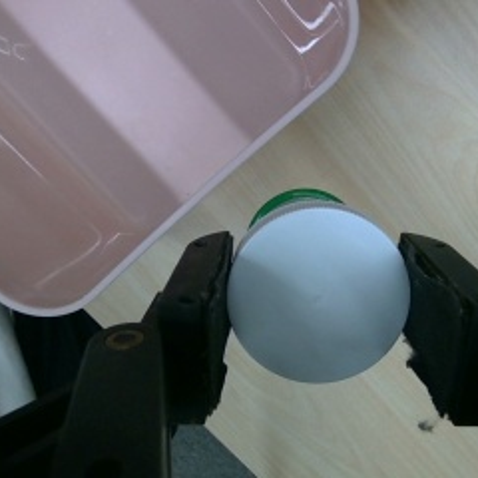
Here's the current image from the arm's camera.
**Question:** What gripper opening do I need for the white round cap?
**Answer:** 3.7 centimeters.

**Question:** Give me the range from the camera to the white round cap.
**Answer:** 8.9 centimeters.

